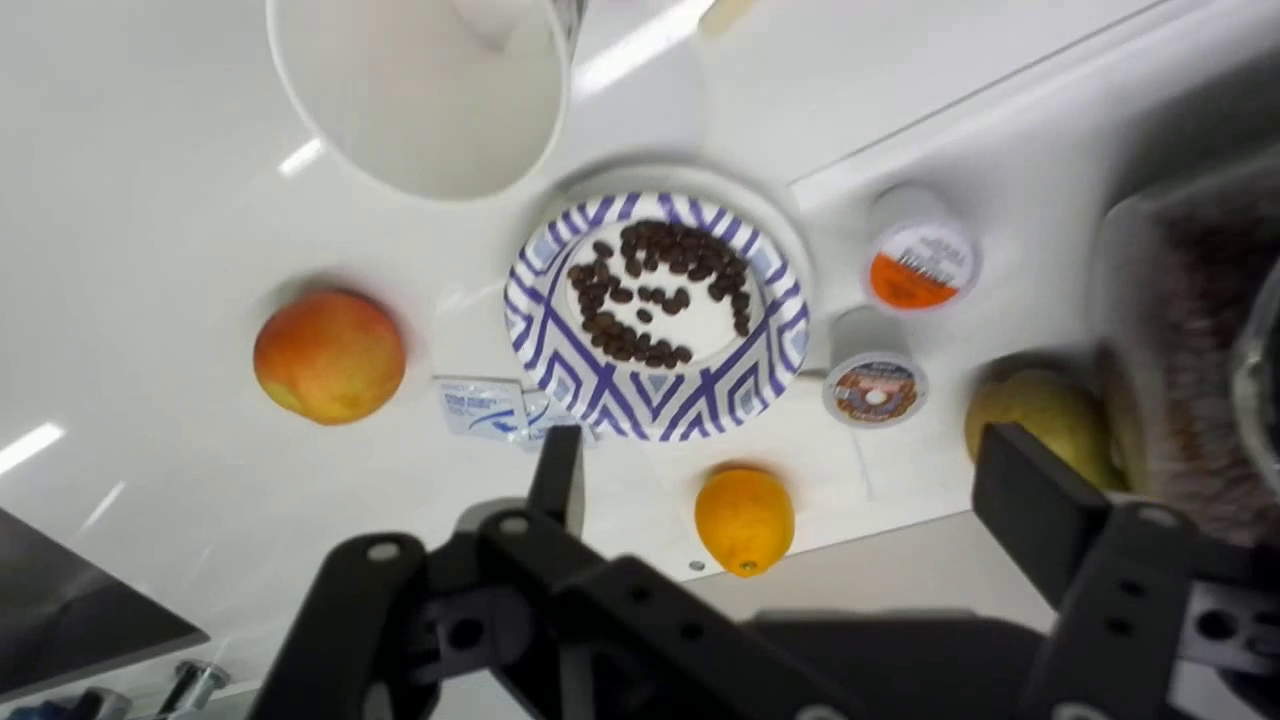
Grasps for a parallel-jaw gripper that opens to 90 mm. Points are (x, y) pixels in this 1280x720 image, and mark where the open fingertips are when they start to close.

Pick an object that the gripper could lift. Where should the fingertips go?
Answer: [[499, 268], [657, 298]]

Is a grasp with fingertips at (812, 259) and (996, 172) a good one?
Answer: Yes

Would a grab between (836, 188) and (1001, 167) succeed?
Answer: No

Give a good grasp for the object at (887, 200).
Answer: [[833, 259], [995, 210]]

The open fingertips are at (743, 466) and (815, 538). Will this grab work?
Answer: No

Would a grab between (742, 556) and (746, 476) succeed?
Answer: Yes

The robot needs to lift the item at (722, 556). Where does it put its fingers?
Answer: [[679, 510], [811, 531]]

